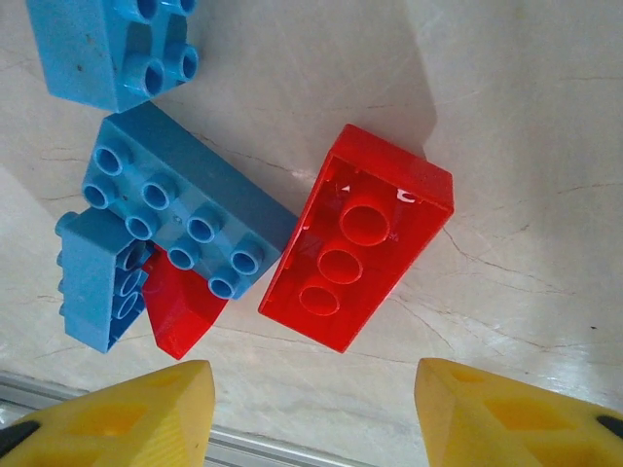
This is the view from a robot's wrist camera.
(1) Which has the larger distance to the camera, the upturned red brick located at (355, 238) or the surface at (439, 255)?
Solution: The surface at (439, 255) is farther.
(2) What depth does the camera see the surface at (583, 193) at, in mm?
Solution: About 99 millimetres from the camera.
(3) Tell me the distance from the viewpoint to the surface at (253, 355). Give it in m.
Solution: The camera is 0.182 metres from the surface at (253, 355).
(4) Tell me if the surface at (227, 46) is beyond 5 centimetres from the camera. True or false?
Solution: true
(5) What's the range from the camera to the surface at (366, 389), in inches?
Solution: I'd say 6.8 inches.
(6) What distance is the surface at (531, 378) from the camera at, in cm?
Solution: It's 14.0 centimetres away.
